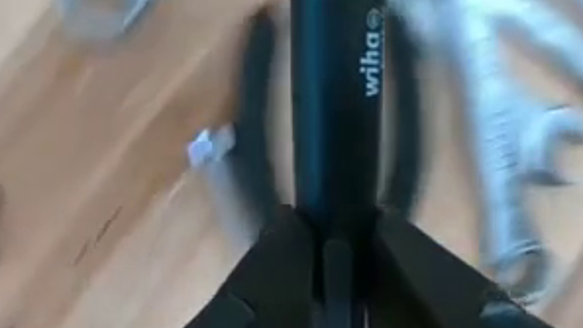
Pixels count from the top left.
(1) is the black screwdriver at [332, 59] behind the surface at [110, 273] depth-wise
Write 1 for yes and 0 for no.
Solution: 0
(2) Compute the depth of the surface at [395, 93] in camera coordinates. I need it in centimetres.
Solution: 17.6 cm
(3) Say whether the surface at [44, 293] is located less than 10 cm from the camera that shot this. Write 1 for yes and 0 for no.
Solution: 0
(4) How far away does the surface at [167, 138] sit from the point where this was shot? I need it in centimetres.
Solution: 16.2 cm
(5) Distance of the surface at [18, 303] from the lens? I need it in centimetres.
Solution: 15.8 cm
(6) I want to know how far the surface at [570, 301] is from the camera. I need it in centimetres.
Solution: 20.8 cm
